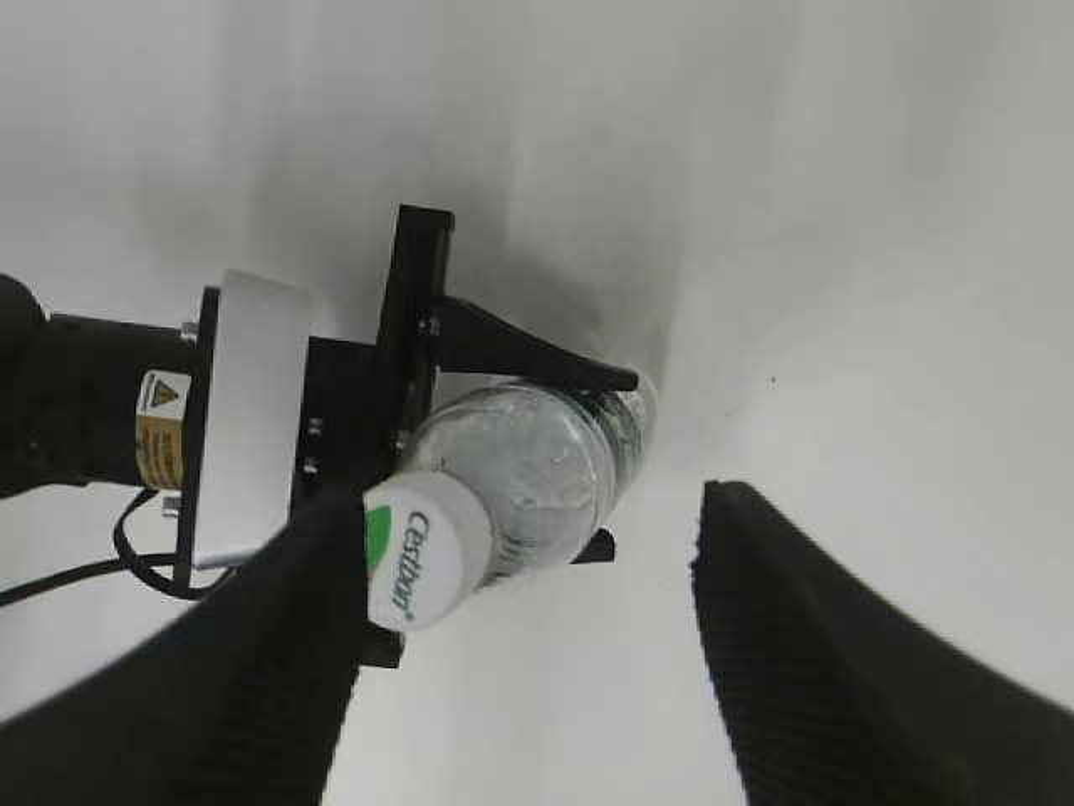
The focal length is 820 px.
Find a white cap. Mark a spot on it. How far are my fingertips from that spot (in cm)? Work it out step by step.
Where the fingertips would meet: pixel (533, 545), depth ≈ 12.1 cm
White cap: pixel (427, 521), depth ≈ 17.0 cm
Ahead = object depth - fingertip depth = 17.0 - 12.1 = 4.9 cm
Right of the fingertips ≈ -2.2 cm
Down from the fingertips ≈ 0.5 cm
Straight-line distance = sqrt(ahead^2 + right^2 + down^2) = sqrt(4.9^2 + (-2.2)^2 + 0.5^2) = 5.4 cm
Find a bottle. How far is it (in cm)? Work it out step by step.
Position in the image: (516, 471)
Edge pixels: (464, 396), (541, 571)
Apparent span = sqrt((541 - 464)^2 + (571 - 396)^2) = 191 px
Actual span ≈ 5.5 cm
Distance = focal length * actual span / apparent span = 820 * 5.5 / 191 = 23.6 cm
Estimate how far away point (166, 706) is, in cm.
6.8
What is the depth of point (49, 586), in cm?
44.5
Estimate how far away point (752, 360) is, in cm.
32.1
